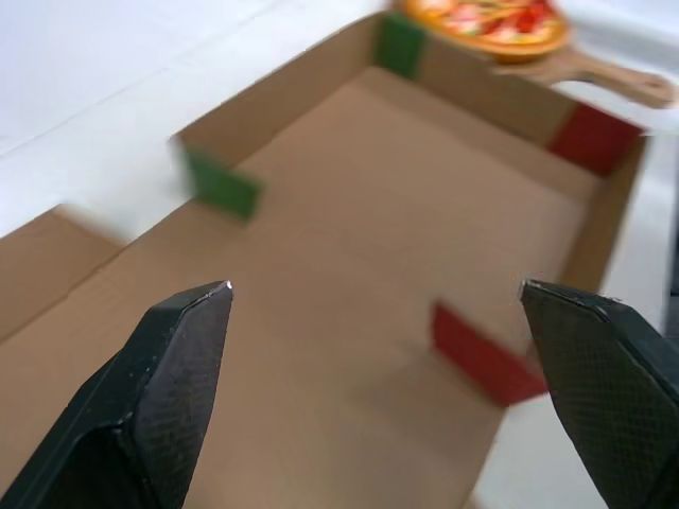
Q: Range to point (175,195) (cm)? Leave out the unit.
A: 26.5
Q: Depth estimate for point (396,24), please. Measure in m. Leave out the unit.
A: 0.337
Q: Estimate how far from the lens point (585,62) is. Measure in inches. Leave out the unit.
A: 16.7
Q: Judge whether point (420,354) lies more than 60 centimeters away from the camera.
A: Nope.
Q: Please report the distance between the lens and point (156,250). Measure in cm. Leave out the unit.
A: 23.9
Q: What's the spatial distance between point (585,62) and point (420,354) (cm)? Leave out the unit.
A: 38.3
